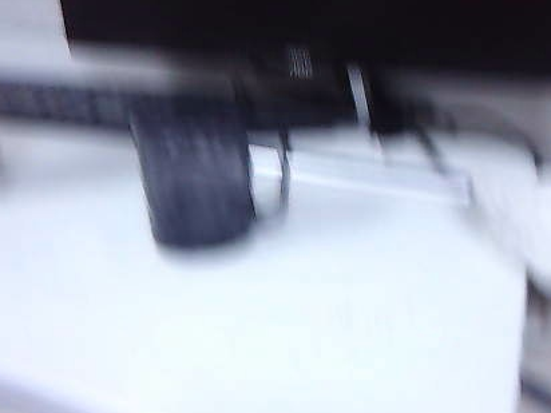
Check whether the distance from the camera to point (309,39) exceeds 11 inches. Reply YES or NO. YES
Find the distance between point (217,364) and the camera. 12.5 inches
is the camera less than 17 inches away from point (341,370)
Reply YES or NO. YES
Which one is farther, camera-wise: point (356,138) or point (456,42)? point (356,138)
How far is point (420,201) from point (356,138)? 6.0 inches
